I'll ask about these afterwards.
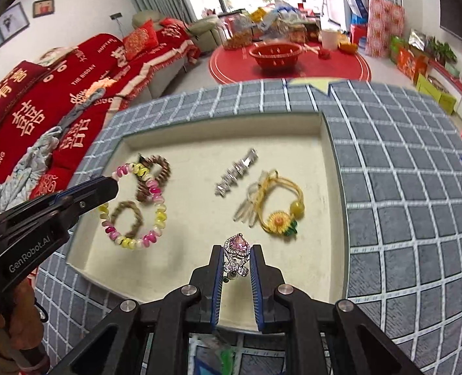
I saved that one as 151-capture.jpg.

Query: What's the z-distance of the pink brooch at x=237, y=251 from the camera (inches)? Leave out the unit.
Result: 4.7
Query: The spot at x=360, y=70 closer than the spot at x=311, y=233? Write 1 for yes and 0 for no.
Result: 0
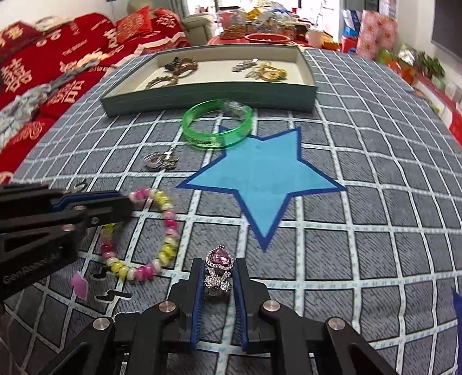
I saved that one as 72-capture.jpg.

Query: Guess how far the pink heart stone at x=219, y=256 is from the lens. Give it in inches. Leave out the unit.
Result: 4.8
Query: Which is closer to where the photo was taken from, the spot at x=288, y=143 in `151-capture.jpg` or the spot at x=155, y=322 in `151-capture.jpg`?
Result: spot at x=155, y=322 in `151-capture.jpg`
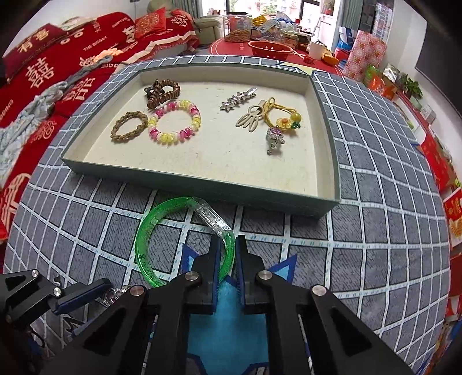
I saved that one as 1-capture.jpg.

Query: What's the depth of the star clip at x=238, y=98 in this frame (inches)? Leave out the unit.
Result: 7.7
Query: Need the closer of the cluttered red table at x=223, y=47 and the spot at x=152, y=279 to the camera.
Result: spot at x=152, y=279
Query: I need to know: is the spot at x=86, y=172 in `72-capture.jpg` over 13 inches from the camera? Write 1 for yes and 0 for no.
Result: 0
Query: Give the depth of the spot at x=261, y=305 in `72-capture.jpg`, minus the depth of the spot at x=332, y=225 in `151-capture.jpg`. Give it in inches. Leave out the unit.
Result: -3.3
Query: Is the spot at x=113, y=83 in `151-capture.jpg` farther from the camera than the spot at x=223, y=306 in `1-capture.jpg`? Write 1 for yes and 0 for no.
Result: 1
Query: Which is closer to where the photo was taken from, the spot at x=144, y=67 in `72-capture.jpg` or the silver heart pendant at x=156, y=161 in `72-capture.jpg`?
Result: silver heart pendant at x=156, y=161 in `72-capture.jpg`
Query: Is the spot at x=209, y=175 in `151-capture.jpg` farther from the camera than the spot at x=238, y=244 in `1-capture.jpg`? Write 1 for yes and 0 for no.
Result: 1
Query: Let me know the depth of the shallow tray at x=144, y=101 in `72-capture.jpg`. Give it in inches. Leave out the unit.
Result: 10.0
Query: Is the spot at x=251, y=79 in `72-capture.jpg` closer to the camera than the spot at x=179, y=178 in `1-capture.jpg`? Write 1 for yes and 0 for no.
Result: 0
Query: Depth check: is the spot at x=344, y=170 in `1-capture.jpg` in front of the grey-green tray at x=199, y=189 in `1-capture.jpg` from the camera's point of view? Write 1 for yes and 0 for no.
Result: 0
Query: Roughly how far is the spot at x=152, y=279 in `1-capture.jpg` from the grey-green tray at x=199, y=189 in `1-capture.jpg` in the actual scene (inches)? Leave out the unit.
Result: 3.0
